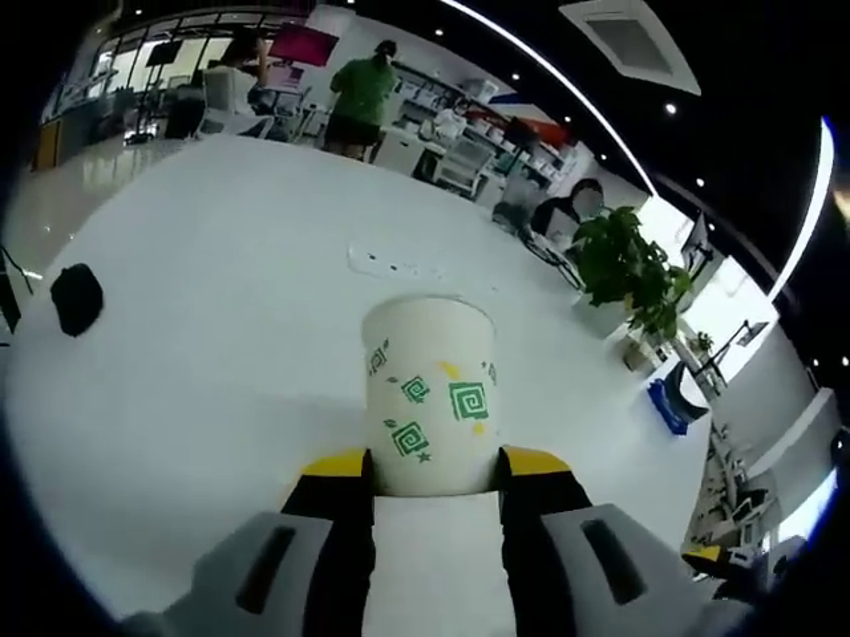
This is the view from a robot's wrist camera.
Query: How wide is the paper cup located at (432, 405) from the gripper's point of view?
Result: 5.1cm.
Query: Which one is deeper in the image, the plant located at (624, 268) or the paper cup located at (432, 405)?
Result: The plant.
